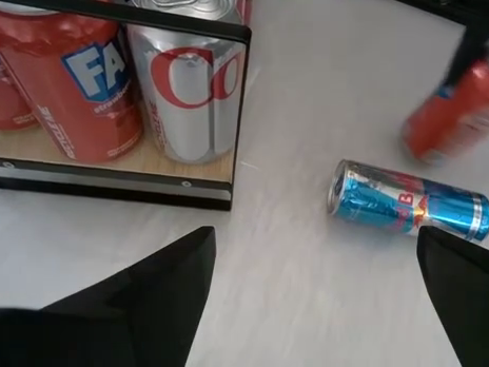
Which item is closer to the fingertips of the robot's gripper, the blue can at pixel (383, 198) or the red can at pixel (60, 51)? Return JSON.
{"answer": "red can"}

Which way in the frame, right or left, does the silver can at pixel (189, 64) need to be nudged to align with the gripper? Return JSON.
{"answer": "right"}

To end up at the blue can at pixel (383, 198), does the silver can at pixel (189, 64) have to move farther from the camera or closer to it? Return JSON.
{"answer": "farther"}

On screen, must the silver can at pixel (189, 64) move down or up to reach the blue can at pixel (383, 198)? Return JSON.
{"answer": "down"}

